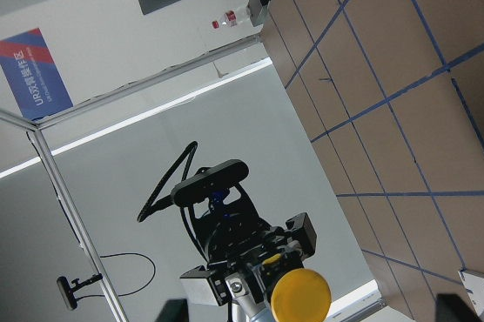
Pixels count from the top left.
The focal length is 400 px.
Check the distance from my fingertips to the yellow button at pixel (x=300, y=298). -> I'd put it at 8.4 centimetres.
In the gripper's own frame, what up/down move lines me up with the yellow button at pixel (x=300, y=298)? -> Shift 3.4 centimetres down.
